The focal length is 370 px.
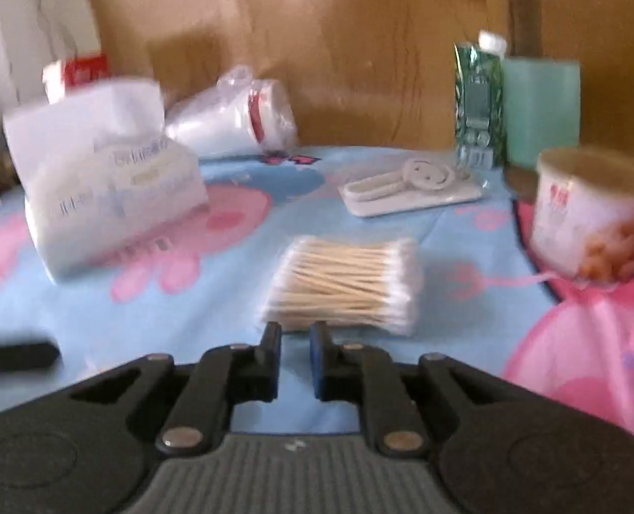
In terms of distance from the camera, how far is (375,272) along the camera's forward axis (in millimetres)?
164

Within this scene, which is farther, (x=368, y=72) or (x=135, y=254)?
(x=368, y=72)

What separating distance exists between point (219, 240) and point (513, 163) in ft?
0.91

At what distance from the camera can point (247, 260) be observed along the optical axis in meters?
0.24

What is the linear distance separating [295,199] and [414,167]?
104mm

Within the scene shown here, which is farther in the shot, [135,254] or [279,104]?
[279,104]

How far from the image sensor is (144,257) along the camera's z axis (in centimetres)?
25.8

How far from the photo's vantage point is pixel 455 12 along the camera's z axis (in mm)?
329

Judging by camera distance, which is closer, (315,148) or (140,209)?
(140,209)

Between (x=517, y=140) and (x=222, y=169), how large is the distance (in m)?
0.31

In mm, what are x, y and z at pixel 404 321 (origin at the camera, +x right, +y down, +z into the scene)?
(37, 27, 153)

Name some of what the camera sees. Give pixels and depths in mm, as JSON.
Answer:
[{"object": "cotton swab pack", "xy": [345, 284], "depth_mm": 162}, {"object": "round tin", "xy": [595, 216], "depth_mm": 164}]

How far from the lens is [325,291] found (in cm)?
16.3

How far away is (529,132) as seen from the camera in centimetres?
29.7

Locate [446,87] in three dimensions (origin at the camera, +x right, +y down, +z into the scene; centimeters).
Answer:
(15.4, -19.5, 38.6)

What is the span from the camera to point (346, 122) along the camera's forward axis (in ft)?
1.51

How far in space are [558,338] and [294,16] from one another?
0.46 m

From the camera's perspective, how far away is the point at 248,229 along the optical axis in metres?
0.27
